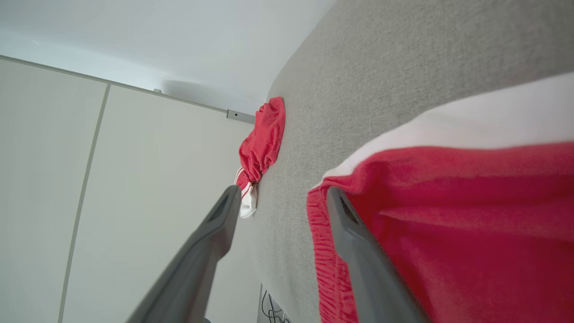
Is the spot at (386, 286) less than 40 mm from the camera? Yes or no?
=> no
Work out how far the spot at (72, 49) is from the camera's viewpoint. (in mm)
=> approx. 847 mm
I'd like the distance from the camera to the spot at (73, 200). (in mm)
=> approx. 783 mm
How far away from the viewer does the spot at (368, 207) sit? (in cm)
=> approx. 11.4 cm
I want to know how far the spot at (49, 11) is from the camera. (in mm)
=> approx. 658 mm
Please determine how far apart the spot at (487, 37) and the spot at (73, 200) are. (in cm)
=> approx. 113.3 cm
